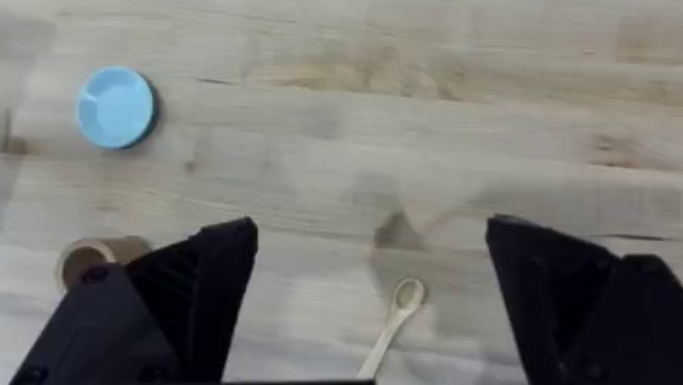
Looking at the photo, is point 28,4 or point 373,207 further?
point 28,4

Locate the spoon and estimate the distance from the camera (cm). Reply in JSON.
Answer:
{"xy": [390, 330], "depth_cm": 44.6}

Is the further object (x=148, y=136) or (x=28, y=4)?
(x=28, y=4)

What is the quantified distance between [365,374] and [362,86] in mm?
260

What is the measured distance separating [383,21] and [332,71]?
66mm

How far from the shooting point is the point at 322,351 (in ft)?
1.503

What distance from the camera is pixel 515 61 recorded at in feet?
1.455

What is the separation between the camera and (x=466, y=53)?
452 millimetres

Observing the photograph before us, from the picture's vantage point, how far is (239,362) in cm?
47.2

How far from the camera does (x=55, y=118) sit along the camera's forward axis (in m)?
0.521

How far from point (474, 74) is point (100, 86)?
35.9 cm

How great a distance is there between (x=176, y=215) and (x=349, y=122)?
18.7cm

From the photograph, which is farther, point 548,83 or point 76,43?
point 76,43

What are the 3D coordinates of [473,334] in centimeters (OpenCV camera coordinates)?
(11.5, 12.4, 43.5)

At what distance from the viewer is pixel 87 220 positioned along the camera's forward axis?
0.508 meters

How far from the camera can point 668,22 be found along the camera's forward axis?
422 mm

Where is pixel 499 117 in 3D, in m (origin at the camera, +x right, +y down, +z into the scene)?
(0.141, -0.067, 0.443)

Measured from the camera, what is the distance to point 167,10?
507mm
